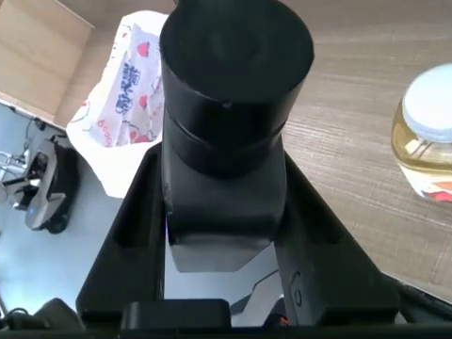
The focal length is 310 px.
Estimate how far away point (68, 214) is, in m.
2.248
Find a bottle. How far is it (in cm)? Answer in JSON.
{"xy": [439, 137], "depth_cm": 16.3}
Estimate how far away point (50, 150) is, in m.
2.393
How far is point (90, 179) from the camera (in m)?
2.196
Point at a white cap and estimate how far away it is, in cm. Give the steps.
Location: (445, 100)
Edge pixels: (445, 64), (445, 142)
Size in pixels = 142 - 64 = 78 px
Actual size ≈ 4.1 cm
Distance from the camera = focal length × actual size / size in pixels = 310 × 4.1 / 78 = 16.3 cm
